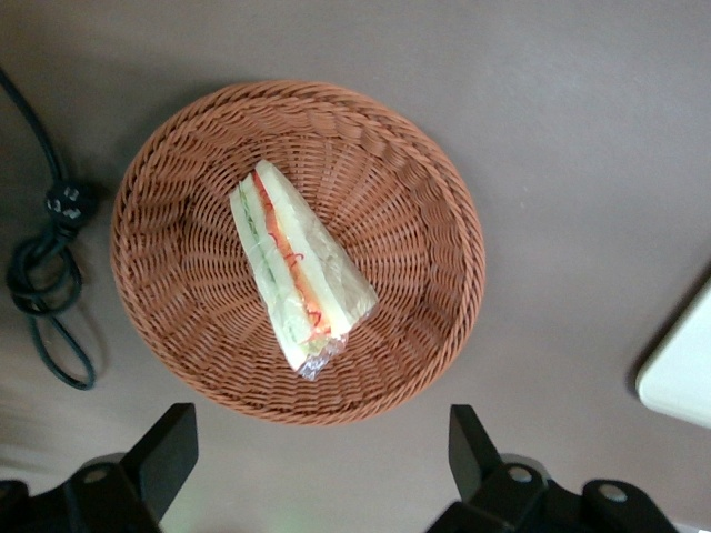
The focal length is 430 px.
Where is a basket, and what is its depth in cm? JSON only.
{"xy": [450, 222], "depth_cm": 32.4}
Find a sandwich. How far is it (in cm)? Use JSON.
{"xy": [294, 268], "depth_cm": 29.1}
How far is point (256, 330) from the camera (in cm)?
40.7
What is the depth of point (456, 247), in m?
0.333
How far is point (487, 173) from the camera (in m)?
0.355
